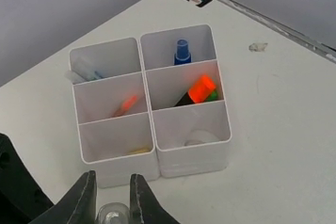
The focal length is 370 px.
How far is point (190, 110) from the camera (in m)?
0.465
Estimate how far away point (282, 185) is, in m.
0.459
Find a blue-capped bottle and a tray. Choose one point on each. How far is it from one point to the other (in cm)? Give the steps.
Blue-capped bottle: pixel (183, 52), depth ≈ 46.8 cm
Tray: pixel (152, 158), depth ≈ 44.8 cm
Gap in the image plane ≈ 14.0 cm
Depth gap = 46.8 - 44.8 = 2.0 cm
Distance = √(gap in the image plane² + depth gap²) = √(14.0² + 2.0²) = 14.1 cm
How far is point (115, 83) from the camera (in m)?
0.484
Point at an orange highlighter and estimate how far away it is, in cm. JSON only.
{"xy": [203, 87], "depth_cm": 46.3}
